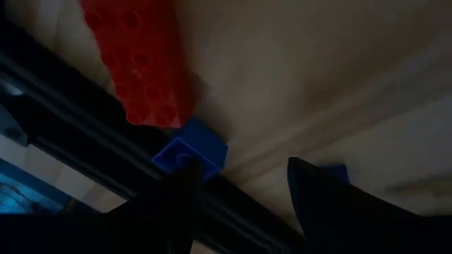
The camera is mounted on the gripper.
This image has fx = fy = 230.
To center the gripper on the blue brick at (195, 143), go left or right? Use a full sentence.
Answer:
To grasp the blue brick at (195, 143), the jaws have to slide left.
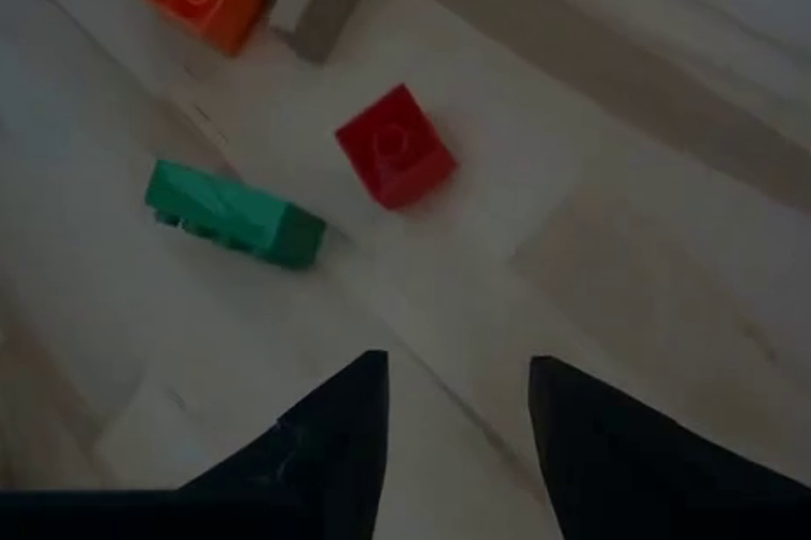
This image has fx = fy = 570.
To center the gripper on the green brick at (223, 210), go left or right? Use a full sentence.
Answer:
To grasp the green brick at (223, 210), the jaws have to slide left.
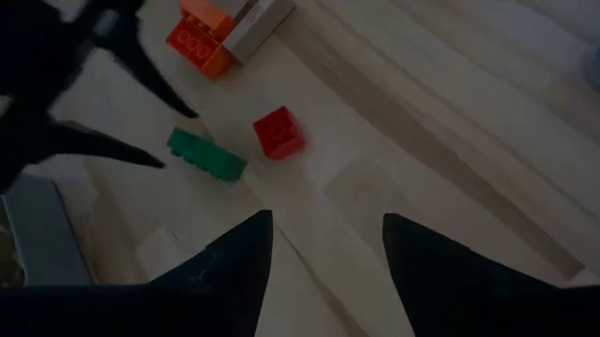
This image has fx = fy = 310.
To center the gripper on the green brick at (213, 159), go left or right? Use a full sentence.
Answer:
To grasp the green brick at (213, 159), the jaws have to slide left.
